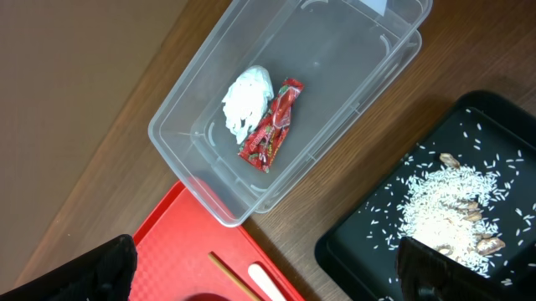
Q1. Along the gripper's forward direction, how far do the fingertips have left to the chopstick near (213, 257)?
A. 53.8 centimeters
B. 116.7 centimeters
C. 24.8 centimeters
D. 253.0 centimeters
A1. C

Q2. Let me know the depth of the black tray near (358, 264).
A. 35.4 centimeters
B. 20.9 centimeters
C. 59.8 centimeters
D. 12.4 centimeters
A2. A

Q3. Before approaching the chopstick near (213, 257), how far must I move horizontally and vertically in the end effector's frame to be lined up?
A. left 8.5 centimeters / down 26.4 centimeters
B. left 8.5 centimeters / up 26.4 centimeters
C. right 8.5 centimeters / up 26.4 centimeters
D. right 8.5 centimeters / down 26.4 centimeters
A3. A

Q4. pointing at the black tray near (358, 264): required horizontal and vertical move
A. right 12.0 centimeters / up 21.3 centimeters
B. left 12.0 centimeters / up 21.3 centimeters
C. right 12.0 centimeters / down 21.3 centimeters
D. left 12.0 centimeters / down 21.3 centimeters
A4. C

